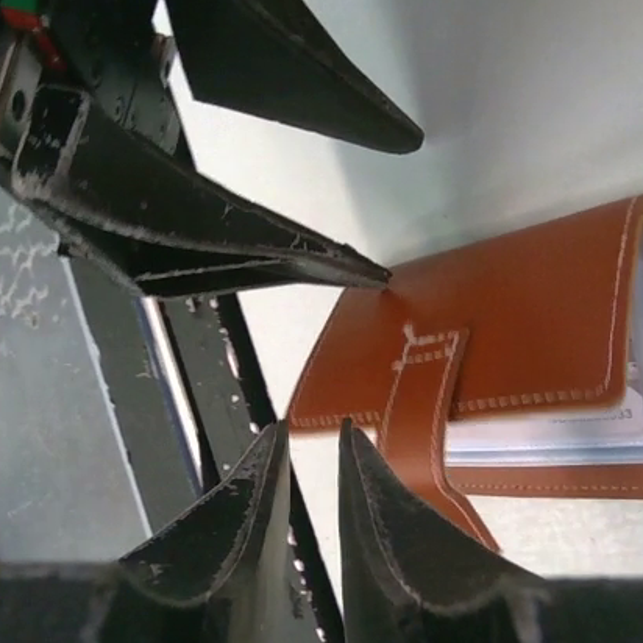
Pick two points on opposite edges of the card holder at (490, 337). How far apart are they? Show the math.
Physical size ~ 8.3 cm
Edges: (458, 248), (518, 495)
Apparent size = sqrt((518 - 458)**2 + (495 - 248)**2) = 254 px
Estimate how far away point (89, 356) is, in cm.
40.8
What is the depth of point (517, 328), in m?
0.17
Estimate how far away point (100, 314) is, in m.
0.39
